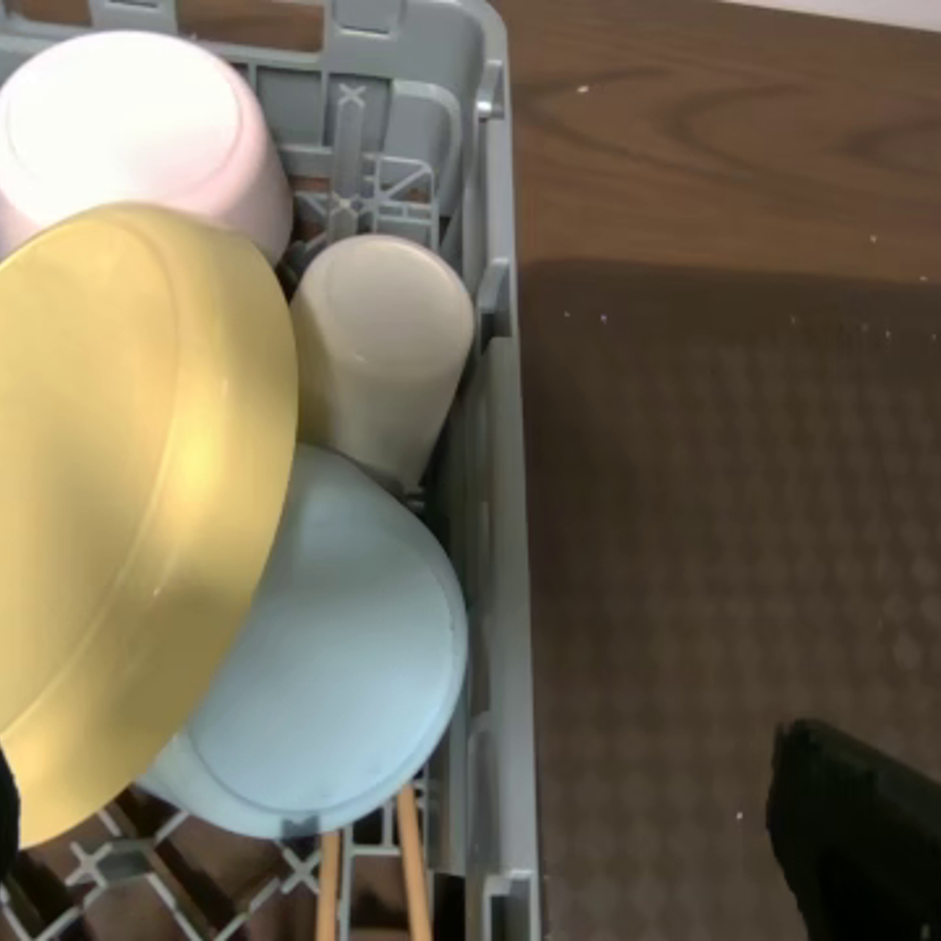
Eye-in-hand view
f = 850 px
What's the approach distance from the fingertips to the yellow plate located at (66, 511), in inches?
about 3.9 in
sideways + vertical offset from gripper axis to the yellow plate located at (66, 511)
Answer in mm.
left: 72 mm, then down: 21 mm
